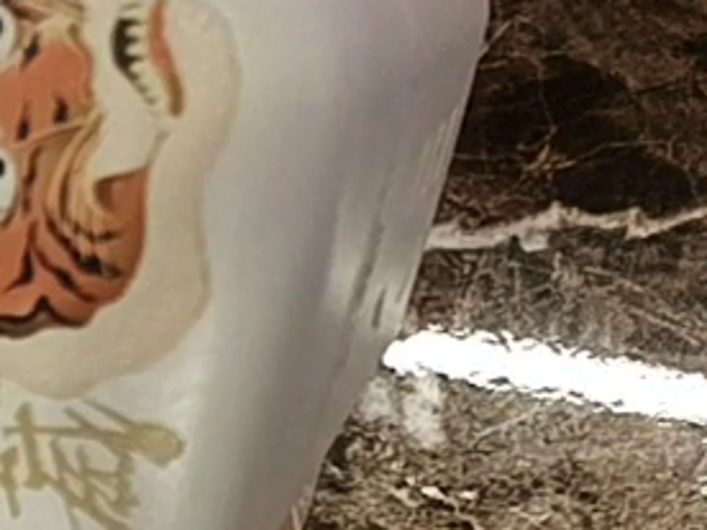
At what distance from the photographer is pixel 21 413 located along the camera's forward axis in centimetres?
6.1

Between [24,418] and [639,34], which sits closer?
[24,418]

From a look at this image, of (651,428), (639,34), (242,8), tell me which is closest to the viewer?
(242,8)

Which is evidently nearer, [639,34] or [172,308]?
[172,308]

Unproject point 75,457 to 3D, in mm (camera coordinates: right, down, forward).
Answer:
(-20, 14, 61)

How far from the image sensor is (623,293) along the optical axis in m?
0.143

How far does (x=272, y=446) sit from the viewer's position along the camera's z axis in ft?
0.204

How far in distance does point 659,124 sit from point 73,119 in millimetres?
104

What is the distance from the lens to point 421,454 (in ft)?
0.536

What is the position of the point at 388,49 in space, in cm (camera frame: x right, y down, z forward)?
(0.2, -1.3, 5.4)

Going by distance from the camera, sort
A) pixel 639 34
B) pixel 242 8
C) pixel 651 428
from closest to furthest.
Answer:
pixel 242 8 < pixel 639 34 < pixel 651 428

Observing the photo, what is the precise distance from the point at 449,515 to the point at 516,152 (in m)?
0.073

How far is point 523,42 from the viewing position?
13.1 cm

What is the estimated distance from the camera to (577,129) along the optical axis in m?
0.135

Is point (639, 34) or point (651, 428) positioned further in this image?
point (651, 428)

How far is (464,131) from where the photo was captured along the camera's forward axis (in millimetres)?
139

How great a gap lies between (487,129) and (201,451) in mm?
92

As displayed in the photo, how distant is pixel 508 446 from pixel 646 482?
27 mm

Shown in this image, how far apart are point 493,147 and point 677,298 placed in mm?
40

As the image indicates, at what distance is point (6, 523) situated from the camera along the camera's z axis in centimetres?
6.7

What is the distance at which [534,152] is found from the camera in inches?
5.42

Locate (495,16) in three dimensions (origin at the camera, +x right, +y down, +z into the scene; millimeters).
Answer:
(22, -38, 131)
